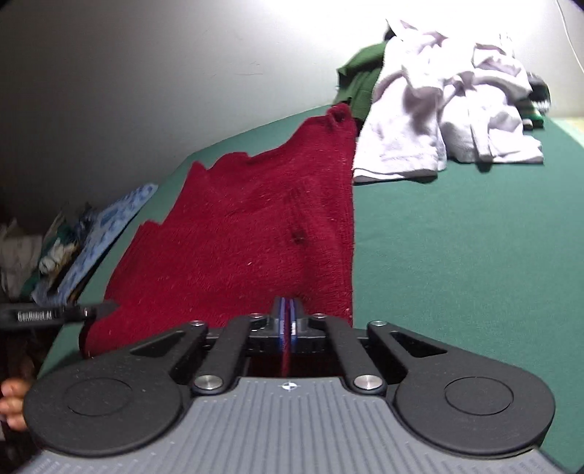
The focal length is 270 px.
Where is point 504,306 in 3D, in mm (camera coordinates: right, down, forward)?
(134, 44, 126)

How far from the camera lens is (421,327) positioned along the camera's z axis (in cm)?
14.6

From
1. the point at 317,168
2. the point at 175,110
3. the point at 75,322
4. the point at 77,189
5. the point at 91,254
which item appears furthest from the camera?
the point at 77,189

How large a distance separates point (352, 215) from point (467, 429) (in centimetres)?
20.1

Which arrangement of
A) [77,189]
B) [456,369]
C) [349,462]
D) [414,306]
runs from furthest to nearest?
[77,189]
[414,306]
[456,369]
[349,462]

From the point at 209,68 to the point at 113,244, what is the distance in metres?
0.49

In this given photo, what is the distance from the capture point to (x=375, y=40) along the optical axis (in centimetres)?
43.3

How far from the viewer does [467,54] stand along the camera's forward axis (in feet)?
0.70

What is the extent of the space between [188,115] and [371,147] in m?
0.52

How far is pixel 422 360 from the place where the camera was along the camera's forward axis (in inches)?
2.38

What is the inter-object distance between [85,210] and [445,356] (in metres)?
1.18

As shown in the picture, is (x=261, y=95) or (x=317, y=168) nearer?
(x=317, y=168)

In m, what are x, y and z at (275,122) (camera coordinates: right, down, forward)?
(-0.032, -0.255, 0.585)

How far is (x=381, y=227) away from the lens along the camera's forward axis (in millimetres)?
221

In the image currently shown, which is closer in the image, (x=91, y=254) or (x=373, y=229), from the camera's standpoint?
(x=373, y=229)

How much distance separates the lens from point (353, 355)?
0.07 metres

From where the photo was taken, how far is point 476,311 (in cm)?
13.5

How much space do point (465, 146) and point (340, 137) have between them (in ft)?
0.50

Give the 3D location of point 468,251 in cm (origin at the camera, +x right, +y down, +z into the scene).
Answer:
(12.9, 1.2, 16.8)

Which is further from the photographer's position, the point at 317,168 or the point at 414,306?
the point at 317,168

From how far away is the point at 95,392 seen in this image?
4.2 cm

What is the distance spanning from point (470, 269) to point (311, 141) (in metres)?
0.26

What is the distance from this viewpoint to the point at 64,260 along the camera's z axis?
574mm
